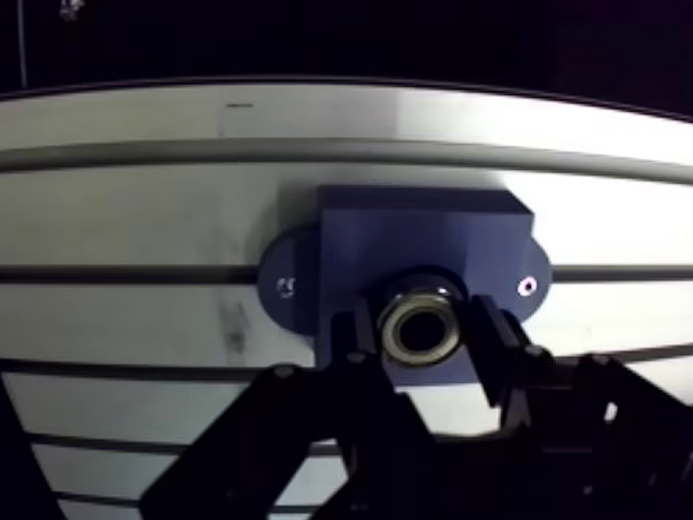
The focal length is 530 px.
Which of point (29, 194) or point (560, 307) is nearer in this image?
point (29, 194)

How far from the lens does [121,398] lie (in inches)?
8.98

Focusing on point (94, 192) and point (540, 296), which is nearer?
point (94, 192)

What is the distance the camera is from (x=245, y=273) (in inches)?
8.32

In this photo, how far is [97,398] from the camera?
22.7 cm

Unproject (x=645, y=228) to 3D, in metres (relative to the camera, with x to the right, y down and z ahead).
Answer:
(0.137, -0.014, 0.215)

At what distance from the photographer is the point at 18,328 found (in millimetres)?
206

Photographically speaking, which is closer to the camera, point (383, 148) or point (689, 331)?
point (383, 148)

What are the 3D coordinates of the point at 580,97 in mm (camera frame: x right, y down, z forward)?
(93, -64, 189)

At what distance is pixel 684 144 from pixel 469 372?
0.14 metres

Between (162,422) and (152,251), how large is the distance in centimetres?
9.2

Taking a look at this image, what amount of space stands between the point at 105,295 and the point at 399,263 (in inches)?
4.73

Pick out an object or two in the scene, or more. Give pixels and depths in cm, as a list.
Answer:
- bearing [421, 331]: 18.2 cm

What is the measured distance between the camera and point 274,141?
0.622 ft

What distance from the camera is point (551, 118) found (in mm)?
189

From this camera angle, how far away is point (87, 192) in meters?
0.18

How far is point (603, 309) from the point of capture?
232 mm
